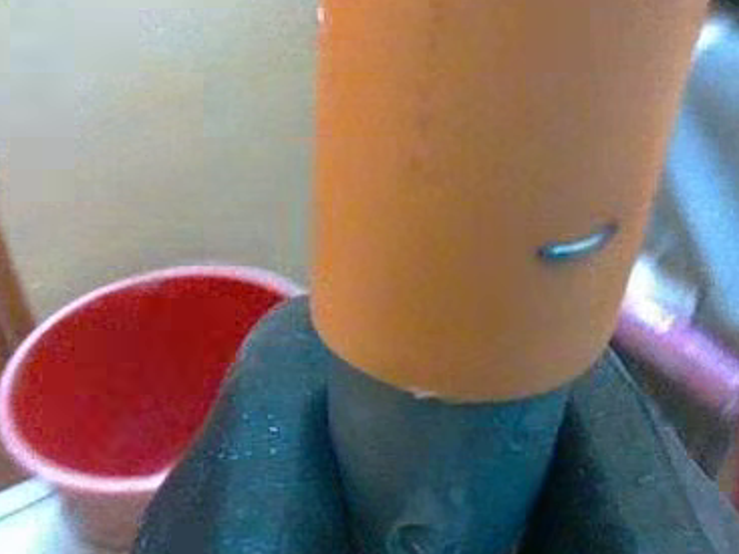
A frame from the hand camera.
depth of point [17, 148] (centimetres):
73.6
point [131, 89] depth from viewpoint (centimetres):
77.0
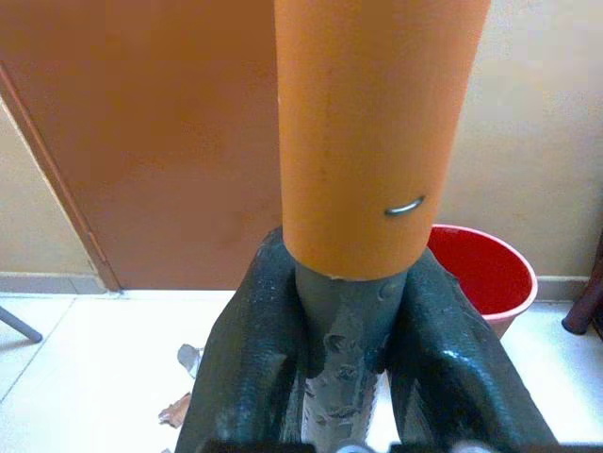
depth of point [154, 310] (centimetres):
104.9
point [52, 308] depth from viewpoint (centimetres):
108.1
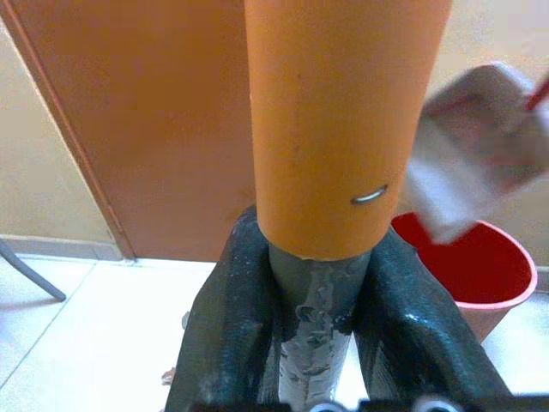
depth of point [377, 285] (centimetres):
6.5
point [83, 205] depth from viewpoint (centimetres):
103.0
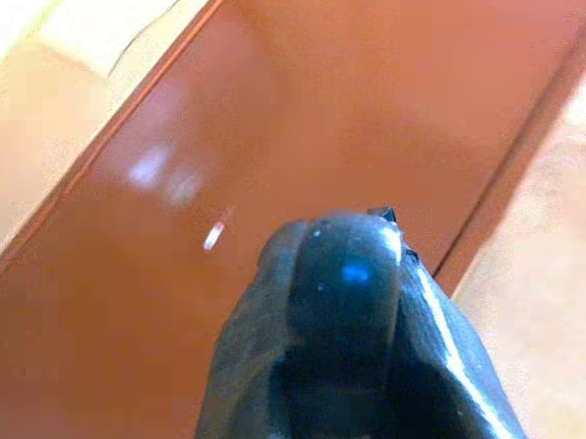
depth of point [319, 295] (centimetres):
5.9
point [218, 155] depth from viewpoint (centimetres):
85.9
